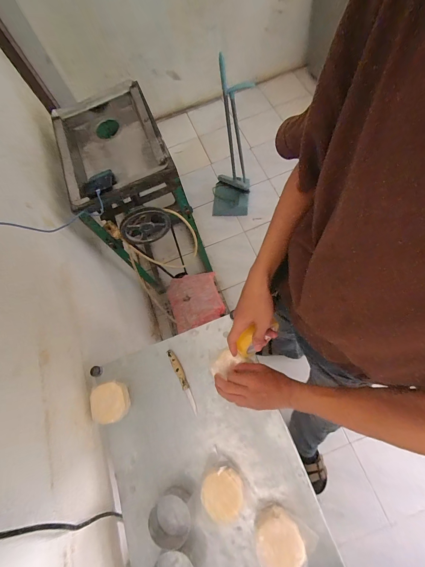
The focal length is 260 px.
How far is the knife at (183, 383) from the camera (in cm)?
60.4
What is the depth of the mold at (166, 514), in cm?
50.1
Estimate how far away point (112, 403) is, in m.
0.566
